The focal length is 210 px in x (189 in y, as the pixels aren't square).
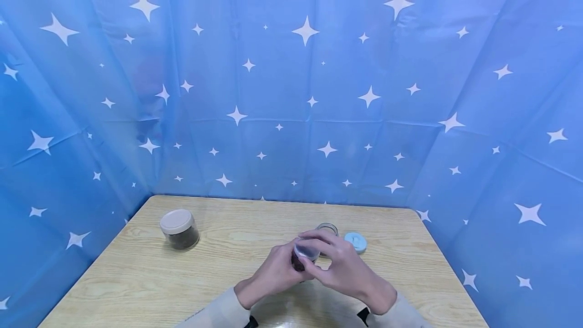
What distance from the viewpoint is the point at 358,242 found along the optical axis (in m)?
0.632

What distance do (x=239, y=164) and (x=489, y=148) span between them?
70.2 cm

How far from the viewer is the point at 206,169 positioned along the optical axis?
2.460ft

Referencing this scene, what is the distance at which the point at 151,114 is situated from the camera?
25.89 inches

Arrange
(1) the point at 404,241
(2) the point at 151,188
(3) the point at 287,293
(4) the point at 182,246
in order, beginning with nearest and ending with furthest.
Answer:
(3) the point at 287,293 → (4) the point at 182,246 → (1) the point at 404,241 → (2) the point at 151,188

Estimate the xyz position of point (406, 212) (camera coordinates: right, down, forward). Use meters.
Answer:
(0.440, 0.194, 0.779)

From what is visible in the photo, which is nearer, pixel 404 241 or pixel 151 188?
pixel 404 241

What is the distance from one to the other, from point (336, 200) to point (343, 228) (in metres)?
0.129

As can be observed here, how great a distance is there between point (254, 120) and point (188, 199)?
0.436 meters

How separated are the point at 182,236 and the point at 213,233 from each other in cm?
10.2

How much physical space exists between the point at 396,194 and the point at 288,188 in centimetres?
38.9

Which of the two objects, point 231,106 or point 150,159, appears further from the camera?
point 150,159

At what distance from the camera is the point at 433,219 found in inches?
28.58

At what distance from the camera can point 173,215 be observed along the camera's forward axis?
1.940 feet

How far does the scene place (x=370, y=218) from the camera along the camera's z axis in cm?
74.7

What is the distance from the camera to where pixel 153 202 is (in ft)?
2.590

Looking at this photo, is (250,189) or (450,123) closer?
(450,123)

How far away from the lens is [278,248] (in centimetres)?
47.1

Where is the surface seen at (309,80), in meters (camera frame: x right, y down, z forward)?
(0.065, -0.247, 0.574)

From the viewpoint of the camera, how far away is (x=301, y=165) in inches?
28.51

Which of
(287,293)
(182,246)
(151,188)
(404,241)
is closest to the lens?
(287,293)

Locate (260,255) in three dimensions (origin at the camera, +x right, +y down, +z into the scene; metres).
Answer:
(-0.071, 0.292, 0.618)

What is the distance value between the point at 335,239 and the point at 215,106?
1.595ft
